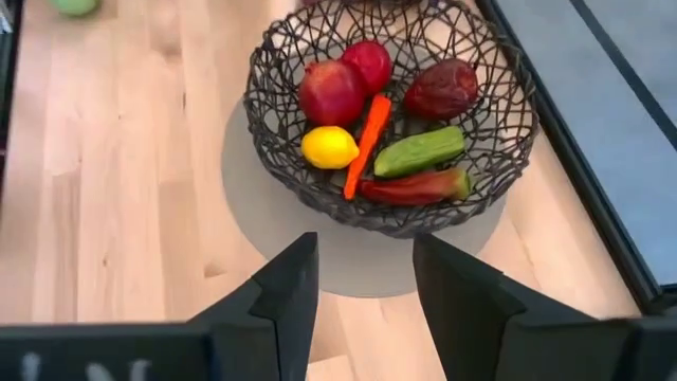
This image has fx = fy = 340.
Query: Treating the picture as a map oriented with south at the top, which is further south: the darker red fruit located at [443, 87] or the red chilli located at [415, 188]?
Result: The darker red fruit
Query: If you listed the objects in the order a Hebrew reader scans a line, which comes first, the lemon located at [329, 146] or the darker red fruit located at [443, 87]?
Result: The darker red fruit
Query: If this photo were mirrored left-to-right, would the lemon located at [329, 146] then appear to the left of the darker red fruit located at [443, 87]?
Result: No
